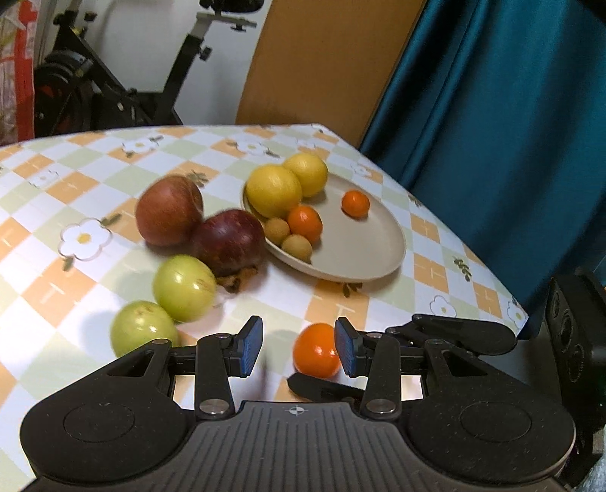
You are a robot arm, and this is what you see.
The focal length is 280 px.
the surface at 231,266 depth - 202 mm
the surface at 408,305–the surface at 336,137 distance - 457 mm
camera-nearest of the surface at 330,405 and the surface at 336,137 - the surface at 330,405
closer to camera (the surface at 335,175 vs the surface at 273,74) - the surface at 335,175
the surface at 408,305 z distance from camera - 278 mm
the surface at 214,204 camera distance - 297 mm
